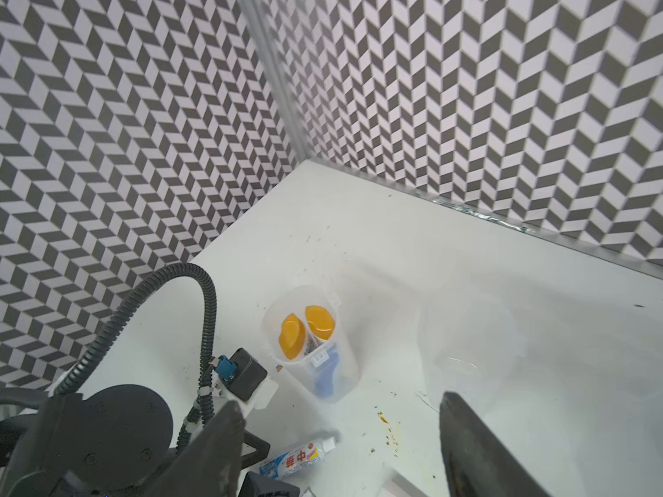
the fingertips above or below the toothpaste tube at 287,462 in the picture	above
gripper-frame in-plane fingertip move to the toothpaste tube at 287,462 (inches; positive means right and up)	(-1.7, -10.7)
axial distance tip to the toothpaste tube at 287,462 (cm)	13.5
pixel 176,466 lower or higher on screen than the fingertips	lower
